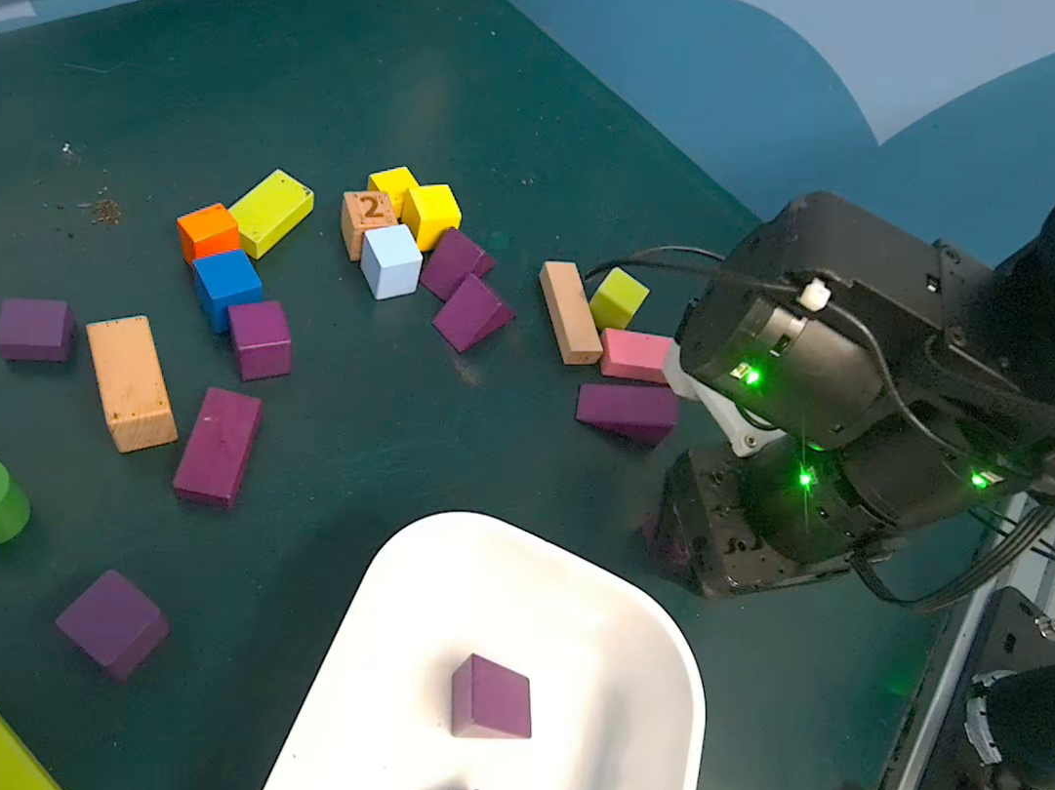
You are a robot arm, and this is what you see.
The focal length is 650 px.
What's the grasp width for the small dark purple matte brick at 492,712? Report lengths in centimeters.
3.7 centimeters

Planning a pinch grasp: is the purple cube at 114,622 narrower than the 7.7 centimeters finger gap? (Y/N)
Y

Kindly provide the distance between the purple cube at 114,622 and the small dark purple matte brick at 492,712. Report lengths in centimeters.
16.8 centimeters

